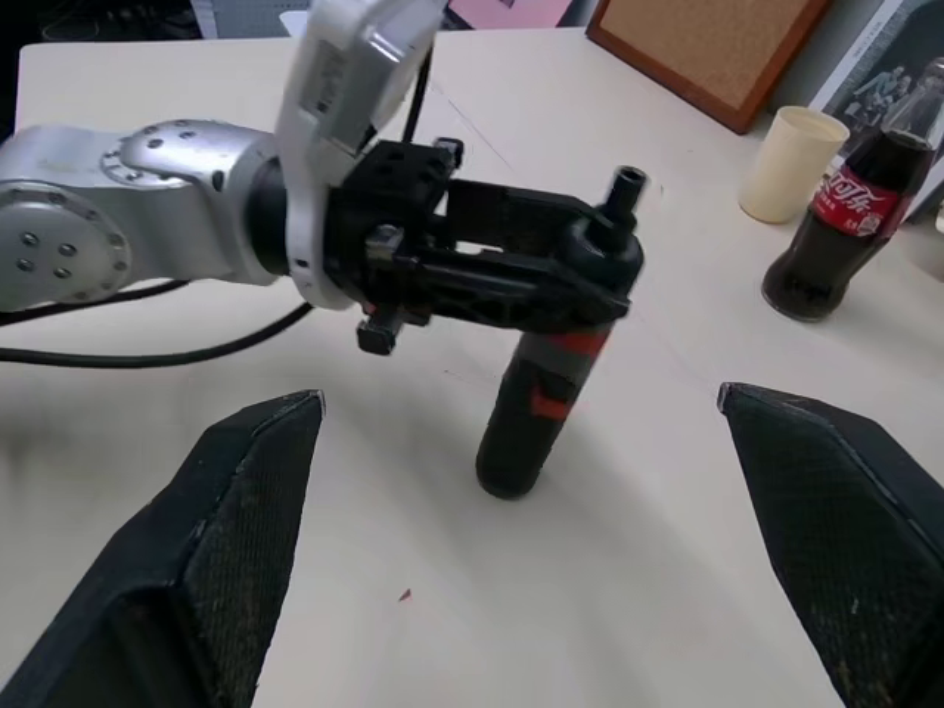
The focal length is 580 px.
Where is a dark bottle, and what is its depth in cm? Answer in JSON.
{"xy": [860, 205], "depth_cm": 37.2}
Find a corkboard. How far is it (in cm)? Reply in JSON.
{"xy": [723, 52], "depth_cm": 66.0}
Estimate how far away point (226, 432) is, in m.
0.077
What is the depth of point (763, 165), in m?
0.510
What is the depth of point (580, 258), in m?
0.192
